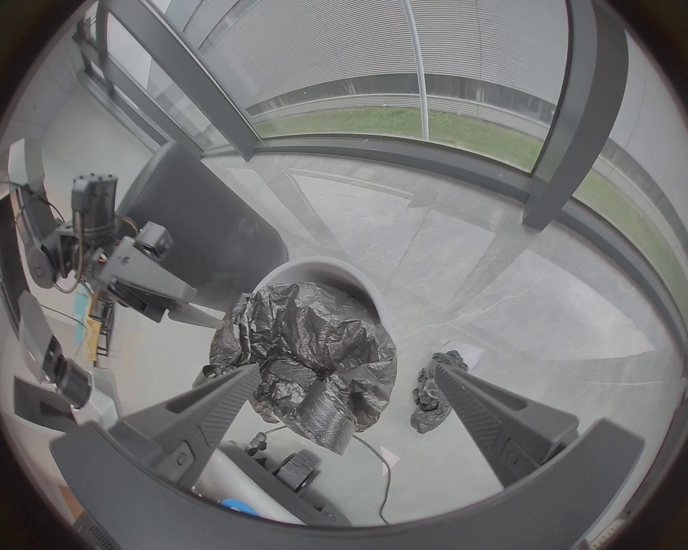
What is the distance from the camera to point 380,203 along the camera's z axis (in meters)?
0.526

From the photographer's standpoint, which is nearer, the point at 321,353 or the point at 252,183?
the point at 321,353

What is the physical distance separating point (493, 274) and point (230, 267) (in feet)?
1.955

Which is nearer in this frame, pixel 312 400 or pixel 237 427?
pixel 312 400

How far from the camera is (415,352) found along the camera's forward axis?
0.375 m

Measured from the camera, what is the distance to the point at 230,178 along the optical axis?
100.1 centimetres

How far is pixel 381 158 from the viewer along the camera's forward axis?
0.582m

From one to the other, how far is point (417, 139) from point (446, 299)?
1.691 feet

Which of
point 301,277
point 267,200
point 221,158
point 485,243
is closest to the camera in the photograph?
point 301,277

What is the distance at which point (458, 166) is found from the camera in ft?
1.405

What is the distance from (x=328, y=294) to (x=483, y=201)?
499 mm

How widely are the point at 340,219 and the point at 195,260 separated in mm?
407

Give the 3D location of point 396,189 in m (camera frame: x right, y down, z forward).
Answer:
(0.162, -0.264, 0.525)

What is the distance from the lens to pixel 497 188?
1.294 ft

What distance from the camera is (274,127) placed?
31.70 inches

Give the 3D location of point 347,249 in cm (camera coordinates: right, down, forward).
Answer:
(1.0, -7.4, 51.4)

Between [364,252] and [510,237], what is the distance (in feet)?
1.255

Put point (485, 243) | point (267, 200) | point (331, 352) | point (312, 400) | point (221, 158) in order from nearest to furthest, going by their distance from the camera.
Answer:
point (312, 400) < point (331, 352) < point (485, 243) < point (267, 200) < point (221, 158)

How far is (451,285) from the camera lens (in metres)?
0.388

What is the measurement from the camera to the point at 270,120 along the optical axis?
76.1cm

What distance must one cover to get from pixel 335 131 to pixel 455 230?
627mm

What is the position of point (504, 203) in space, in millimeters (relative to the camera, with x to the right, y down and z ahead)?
(440, -196, 387)

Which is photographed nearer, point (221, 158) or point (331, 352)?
point (331, 352)
